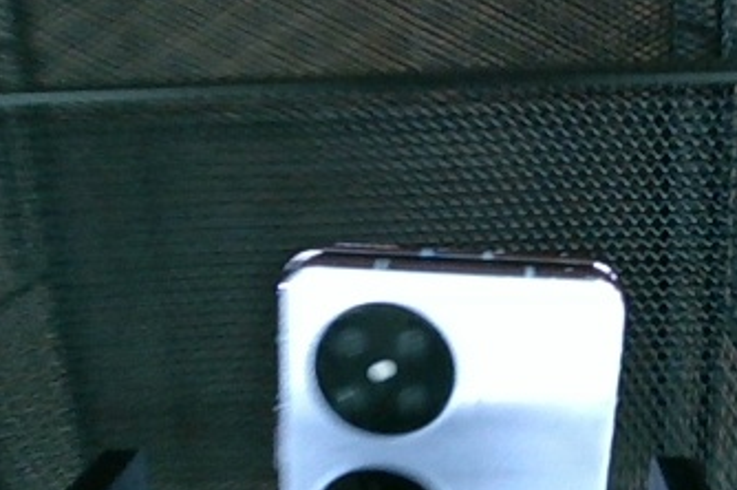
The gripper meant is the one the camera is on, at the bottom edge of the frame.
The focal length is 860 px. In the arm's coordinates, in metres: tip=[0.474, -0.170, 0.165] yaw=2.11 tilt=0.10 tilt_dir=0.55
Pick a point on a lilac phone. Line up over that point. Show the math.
Lilac phone: pixel (451, 433)
Where the gripper would land: (412, 409)
Gap right in the picture ≈ 0.009 m
Gap up in the picture ≈ -0.007 m
Picture right, in the arm's axes = (cos(yaw), sin(yaw)) = (cos(2.11), sin(2.11)) = (-0.513, 0.858)
Picture up, in the arm's axes = (-sin(yaw), cos(yaw)) = (-0.858, -0.513)
Move = gap right × picture right + gap up × picture up = 0.009 × (-0.513, 0.858) + (-0.007) × (-0.858, -0.513) = (0.001, 0.011) m
New position = tip + move = (0.474, -0.170) + (0.001, 0.011) = (0.475, -0.159) m
Length of the move = √(0.001² + 0.011²) = 0.011 m
Already lined up (within 0.02 m)? 0.011 < 0.02, so yes
